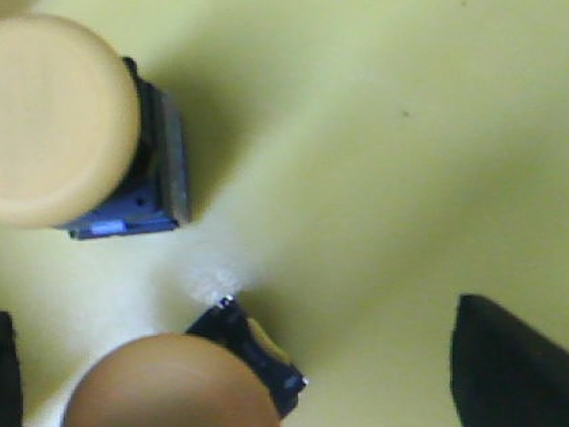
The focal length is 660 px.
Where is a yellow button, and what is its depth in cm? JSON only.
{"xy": [33, 117], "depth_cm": 11.4}
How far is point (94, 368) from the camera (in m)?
0.11
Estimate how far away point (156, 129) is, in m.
0.16
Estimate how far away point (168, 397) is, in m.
0.10
